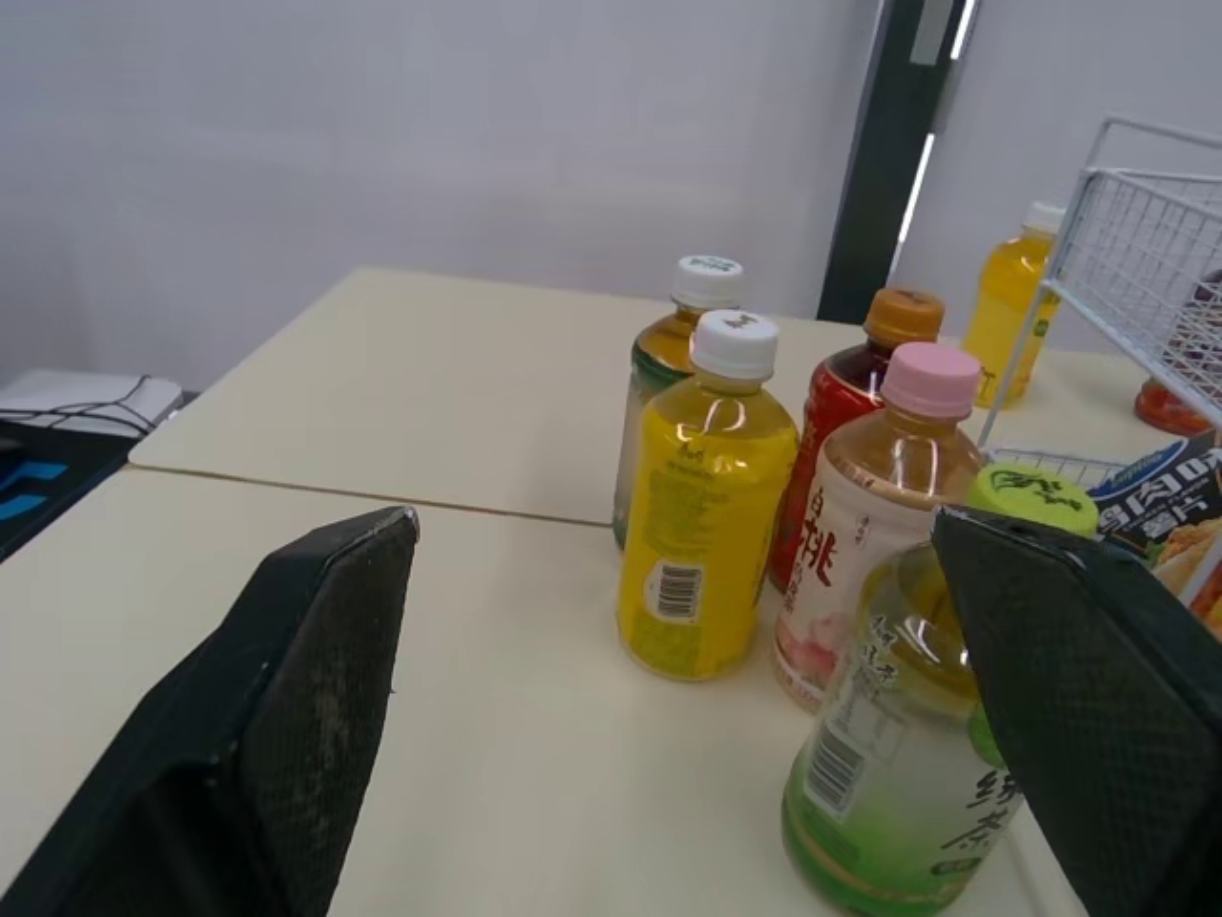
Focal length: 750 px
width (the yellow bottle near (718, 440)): 5.4cm
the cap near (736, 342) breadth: 2.9cm
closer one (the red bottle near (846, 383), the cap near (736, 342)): the cap
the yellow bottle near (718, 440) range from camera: 26.3cm
